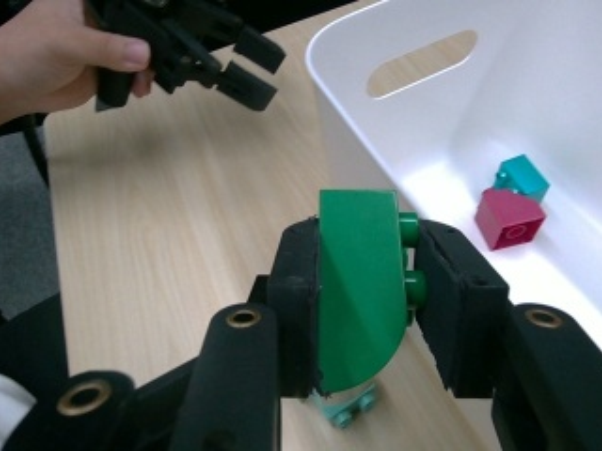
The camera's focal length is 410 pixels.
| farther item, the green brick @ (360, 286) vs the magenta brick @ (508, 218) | The magenta brick. |
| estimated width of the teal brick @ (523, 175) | 34 mm. |
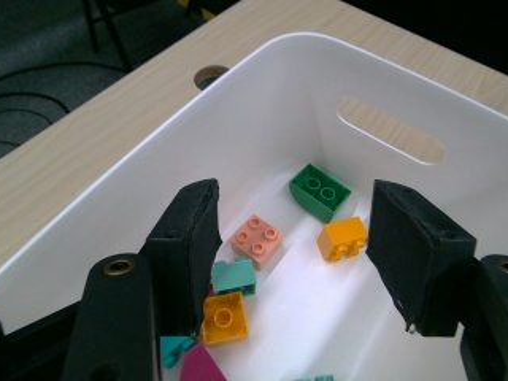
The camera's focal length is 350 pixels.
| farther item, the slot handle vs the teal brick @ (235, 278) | The slot handle. |
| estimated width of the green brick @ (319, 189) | 49 mm. |
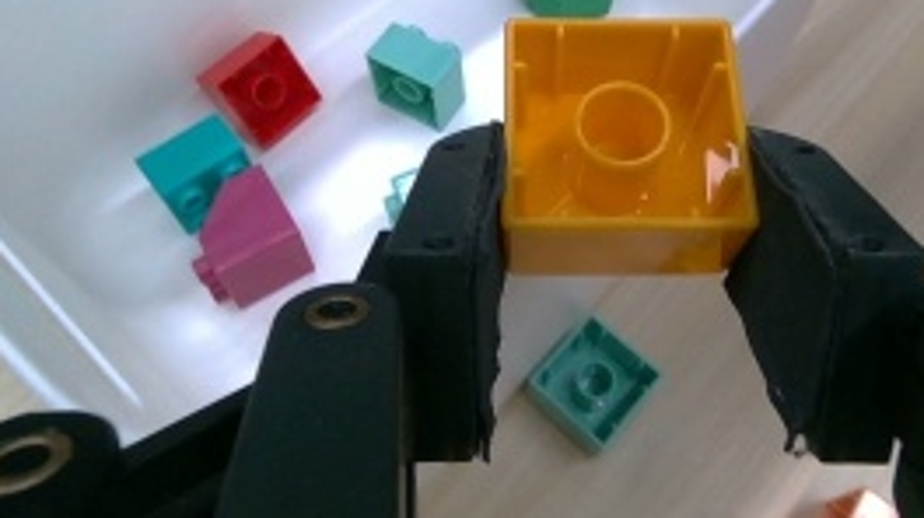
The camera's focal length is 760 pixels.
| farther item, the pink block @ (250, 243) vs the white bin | The pink block. |
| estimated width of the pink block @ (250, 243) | 33 mm. |
